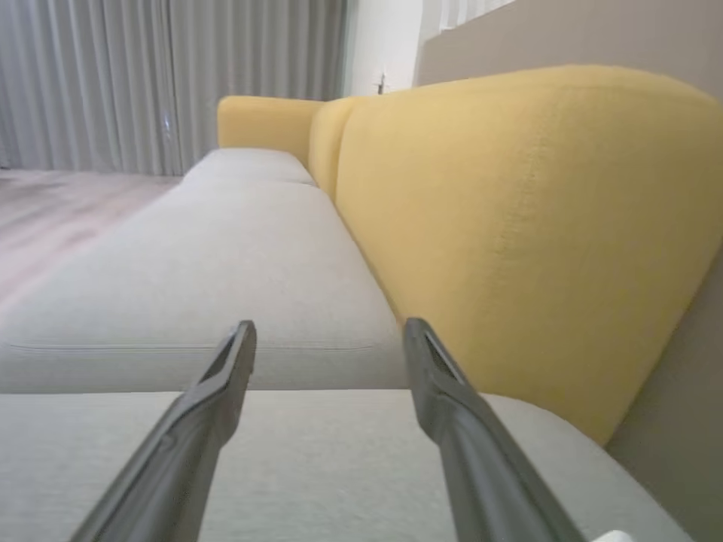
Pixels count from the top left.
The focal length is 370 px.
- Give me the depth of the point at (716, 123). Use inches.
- 16.3in
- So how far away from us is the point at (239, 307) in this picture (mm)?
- 488mm
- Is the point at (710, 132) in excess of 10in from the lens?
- yes
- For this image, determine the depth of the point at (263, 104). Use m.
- 2.493m
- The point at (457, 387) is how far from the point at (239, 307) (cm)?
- 44.8cm
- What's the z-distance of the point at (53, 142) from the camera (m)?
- 2.975m
